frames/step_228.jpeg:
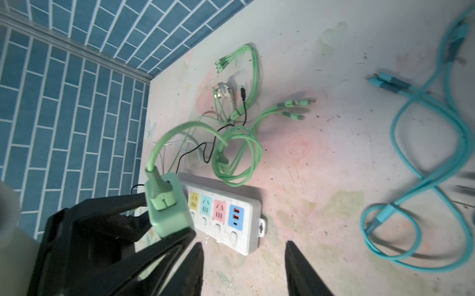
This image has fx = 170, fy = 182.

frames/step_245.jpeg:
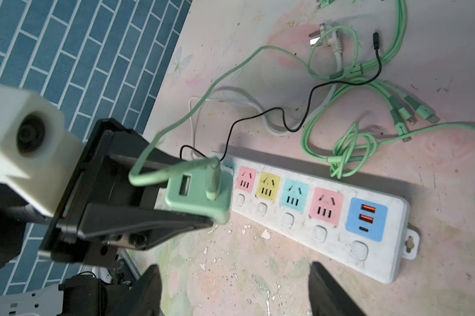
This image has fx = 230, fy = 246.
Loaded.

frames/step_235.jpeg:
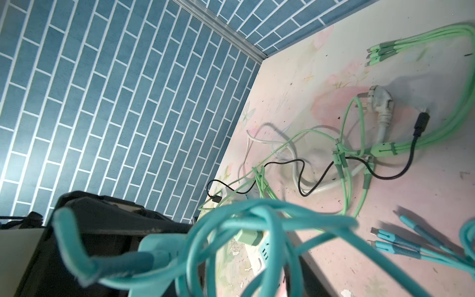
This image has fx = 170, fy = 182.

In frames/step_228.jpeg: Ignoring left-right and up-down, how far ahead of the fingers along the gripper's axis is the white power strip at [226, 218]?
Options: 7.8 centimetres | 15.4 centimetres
15.4 centimetres

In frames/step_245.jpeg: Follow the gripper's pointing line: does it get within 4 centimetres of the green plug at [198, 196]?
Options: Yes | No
Yes

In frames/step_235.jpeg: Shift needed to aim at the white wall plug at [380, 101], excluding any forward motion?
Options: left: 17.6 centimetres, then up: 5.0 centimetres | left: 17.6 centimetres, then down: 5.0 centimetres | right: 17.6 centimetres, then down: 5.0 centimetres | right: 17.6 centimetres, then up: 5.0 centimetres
right: 17.6 centimetres, then up: 5.0 centimetres

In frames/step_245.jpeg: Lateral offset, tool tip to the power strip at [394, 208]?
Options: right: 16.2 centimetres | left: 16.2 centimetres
right: 16.2 centimetres

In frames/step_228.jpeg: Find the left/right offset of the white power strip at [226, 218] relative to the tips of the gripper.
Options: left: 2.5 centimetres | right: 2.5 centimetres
left: 2.5 centimetres

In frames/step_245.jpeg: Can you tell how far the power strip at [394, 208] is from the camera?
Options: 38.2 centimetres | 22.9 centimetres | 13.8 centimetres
22.9 centimetres

